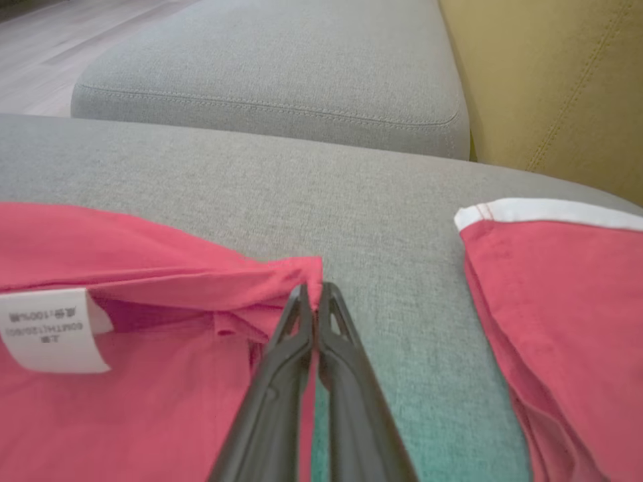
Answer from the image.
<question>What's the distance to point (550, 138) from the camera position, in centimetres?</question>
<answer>36 cm</answer>
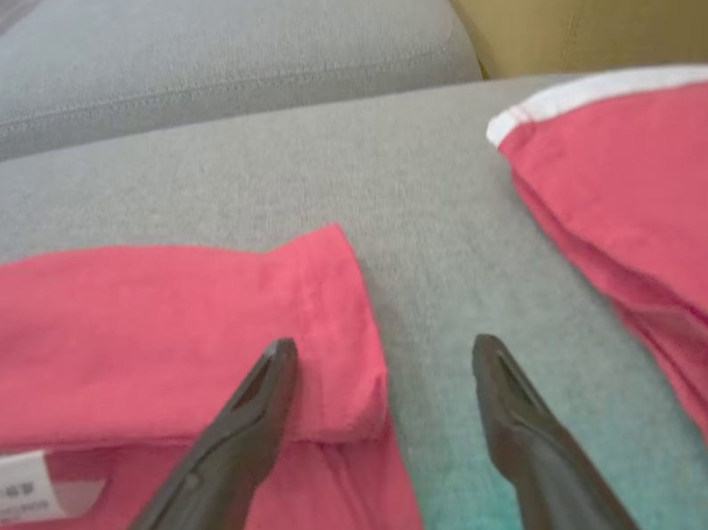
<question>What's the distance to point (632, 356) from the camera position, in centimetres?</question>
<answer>12 cm</answer>
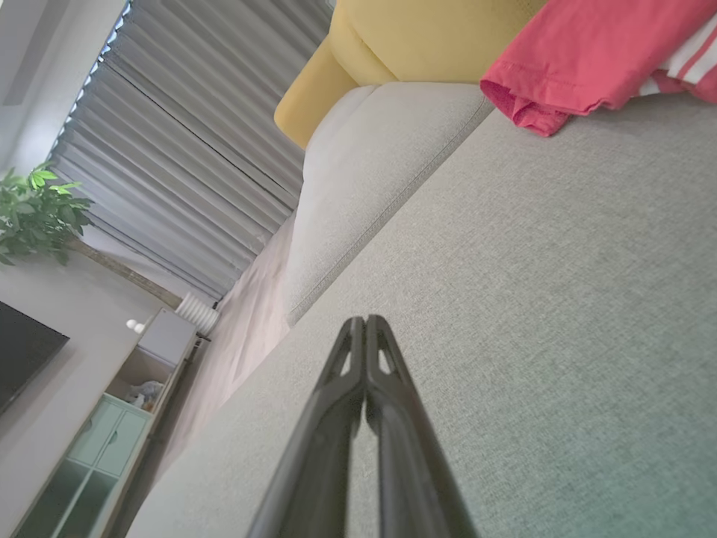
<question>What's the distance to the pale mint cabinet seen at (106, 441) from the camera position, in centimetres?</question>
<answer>190 cm</answer>
